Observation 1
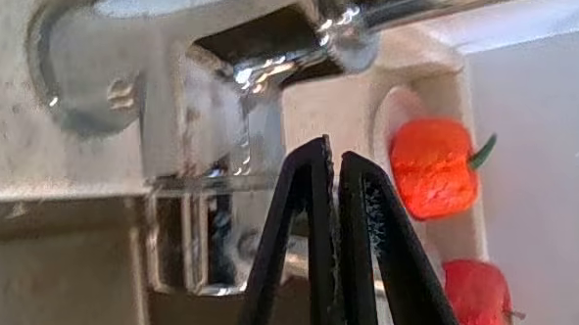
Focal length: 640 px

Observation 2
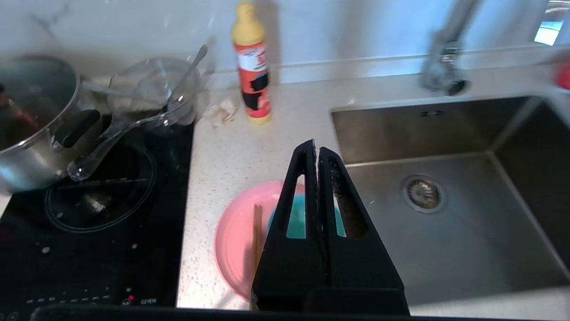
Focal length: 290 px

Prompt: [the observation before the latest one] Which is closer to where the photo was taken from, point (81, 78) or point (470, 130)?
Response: point (81, 78)

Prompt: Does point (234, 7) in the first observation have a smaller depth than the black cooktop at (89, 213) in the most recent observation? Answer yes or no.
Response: yes

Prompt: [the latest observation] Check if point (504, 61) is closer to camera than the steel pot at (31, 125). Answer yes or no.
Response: no

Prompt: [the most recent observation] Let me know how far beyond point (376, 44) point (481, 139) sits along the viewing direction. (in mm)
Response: 126 mm

